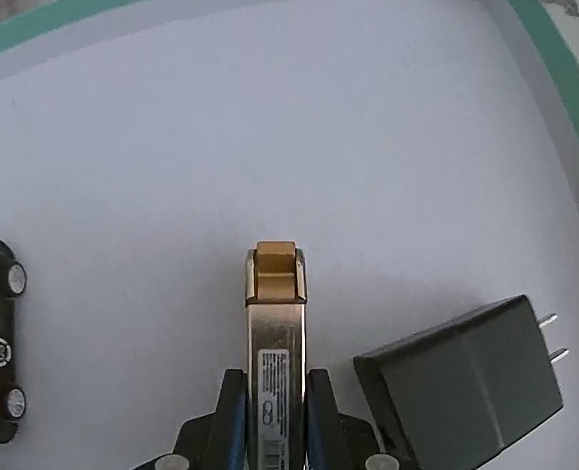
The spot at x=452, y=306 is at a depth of 136 millimetres.
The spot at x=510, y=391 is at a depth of 102 millimetres.
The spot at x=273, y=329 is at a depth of 111 millimetres.
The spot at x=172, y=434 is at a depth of 125 millimetres.
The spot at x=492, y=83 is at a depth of 159 millimetres.
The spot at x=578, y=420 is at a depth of 125 millimetres.
